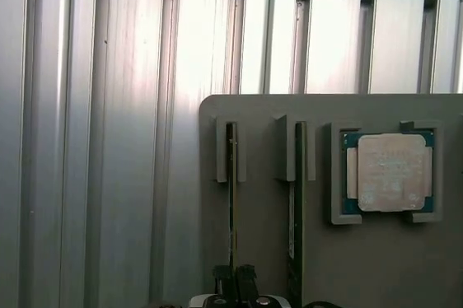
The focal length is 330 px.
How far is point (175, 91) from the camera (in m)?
0.194
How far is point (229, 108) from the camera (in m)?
0.190
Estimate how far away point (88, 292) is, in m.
0.197
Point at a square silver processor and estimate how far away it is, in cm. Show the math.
Location: (393, 177)
Opposite edges: (347, 172), (431, 172)
Size in pixels = 431 - 347 = 84 px
Actual size: about 4.8 cm
Depth = focal length * actual size / size in pixels = 330 * 4.8 / 84 = 18.9 cm
